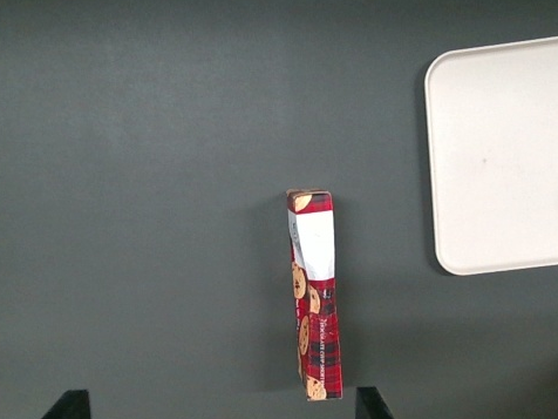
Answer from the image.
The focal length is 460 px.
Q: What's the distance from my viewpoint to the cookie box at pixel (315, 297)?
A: Somewhere near 49.1 centimetres.
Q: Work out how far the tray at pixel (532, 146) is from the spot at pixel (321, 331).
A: roughly 33.8 centimetres
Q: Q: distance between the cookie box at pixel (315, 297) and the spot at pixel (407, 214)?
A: 16.9 centimetres
